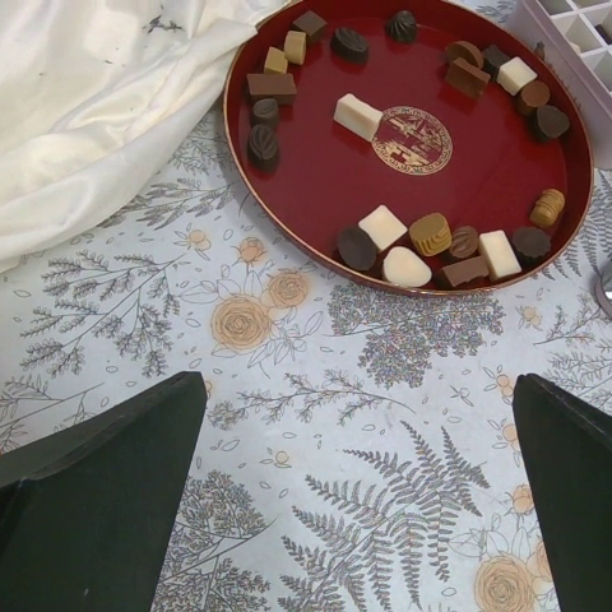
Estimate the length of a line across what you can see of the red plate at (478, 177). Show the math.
Real size ≈ 29.4 cm
Edges: (232, 147), (589, 147)
Size in the image = 589 - 232 = 357 px
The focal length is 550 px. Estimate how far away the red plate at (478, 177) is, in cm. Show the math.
Distance = focal length × real size / size in the image = 550 × 29.4 / 357 = 45.3 cm
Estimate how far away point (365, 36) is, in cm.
48.9
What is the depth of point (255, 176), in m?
0.407
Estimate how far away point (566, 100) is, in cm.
47.7
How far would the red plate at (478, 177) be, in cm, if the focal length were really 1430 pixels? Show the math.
Distance = focal length × real size / size in the image = 1430 × 29.4 / 357 = 117.8 cm
